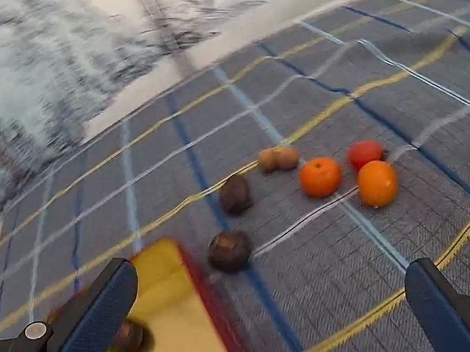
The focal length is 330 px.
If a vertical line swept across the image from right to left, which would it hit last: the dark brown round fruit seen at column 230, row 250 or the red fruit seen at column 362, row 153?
the dark brown round fruit
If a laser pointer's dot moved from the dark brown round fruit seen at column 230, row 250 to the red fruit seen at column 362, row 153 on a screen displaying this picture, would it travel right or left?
right
